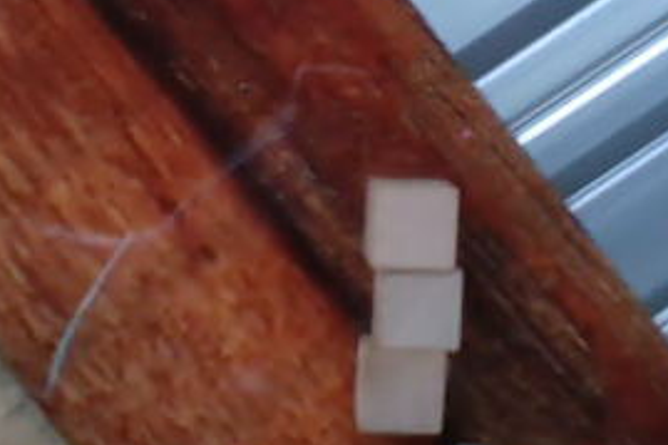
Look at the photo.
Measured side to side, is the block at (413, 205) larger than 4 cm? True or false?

False.

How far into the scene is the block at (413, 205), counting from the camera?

Roughly 263 mm.

